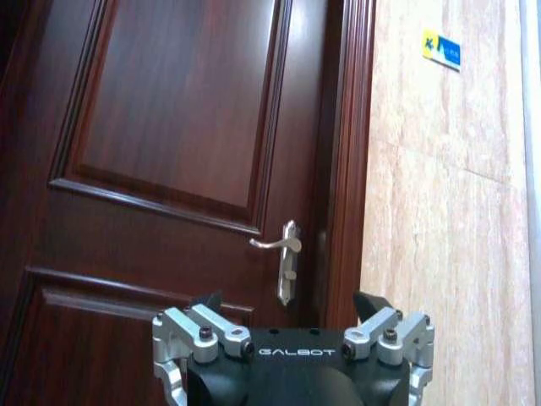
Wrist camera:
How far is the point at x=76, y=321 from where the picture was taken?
53.2 cm.
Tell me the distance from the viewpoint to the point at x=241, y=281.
61.5 cm.
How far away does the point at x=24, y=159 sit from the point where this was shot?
54.1 cm.
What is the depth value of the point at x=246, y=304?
61.2 cm.
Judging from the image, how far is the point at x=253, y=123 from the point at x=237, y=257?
25.0 cm.
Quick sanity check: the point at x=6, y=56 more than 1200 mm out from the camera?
No.
